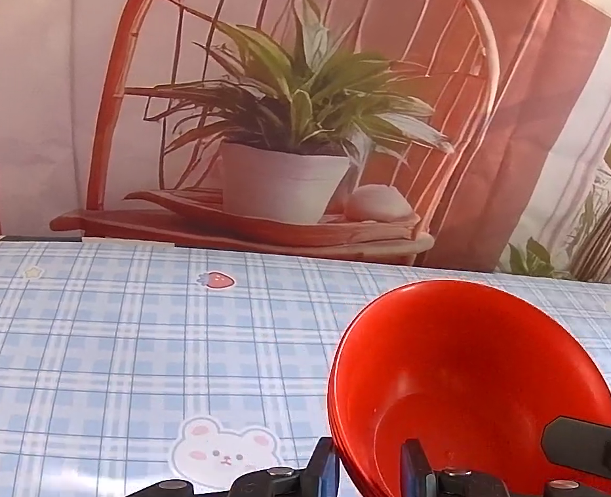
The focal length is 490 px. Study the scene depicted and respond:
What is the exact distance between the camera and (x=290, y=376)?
1.099ft

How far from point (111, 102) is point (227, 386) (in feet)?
1.016

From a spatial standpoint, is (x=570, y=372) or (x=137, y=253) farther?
(x=137, y=253)

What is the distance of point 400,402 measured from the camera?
0.185m

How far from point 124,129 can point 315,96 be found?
0.640 ft

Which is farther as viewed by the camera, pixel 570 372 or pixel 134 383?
pixel 134 383

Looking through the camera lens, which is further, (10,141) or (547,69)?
(547,69)

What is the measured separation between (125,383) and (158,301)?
8.7cm

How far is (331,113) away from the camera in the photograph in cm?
50.0

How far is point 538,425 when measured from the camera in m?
0.178

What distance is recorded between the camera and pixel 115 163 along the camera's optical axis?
49.0 cm

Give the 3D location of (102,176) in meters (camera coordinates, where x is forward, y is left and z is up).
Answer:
(0.496, 0.219, 0.083)

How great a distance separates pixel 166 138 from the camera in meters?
0.483

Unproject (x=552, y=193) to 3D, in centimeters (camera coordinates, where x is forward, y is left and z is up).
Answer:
(61.4, -33.5, 8.7)

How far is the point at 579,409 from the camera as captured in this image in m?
0.167

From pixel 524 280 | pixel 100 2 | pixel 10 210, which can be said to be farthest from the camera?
pixel 524 280

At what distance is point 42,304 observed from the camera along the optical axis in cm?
34.6

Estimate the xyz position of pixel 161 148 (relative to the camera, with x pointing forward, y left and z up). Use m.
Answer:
(0.489, 0.149, 0.106)

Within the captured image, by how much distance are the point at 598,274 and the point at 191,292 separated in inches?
25.86

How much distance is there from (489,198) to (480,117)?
0.125 metres

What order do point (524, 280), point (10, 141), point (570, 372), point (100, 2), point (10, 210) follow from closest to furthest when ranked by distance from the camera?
point (570, 372), point (100, 2), point (10, 141), point (10, 210), point (524, 280)

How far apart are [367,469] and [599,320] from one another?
470 millimetres

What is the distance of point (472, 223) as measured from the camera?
0.634 m
